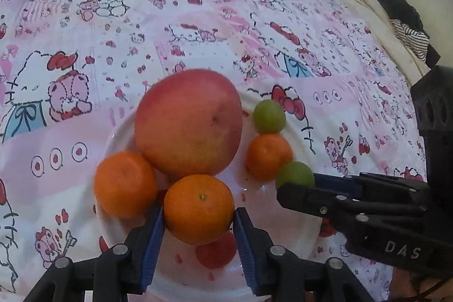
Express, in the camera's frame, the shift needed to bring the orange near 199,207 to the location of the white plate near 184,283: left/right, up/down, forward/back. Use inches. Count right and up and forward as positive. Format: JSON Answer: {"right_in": -0.4, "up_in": -2.7, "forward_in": 1.1}
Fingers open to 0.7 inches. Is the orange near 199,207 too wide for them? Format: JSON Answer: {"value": true}
